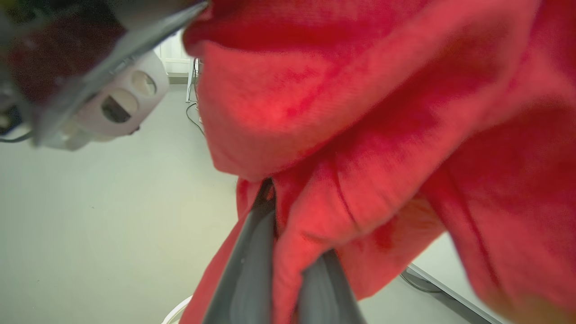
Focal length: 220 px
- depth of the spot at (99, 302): 0.47 m
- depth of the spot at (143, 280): 0.53 m
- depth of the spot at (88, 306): 0.47 m
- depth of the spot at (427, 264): 0.63 m
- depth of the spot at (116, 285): 0.51 m
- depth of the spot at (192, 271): 0.59 m
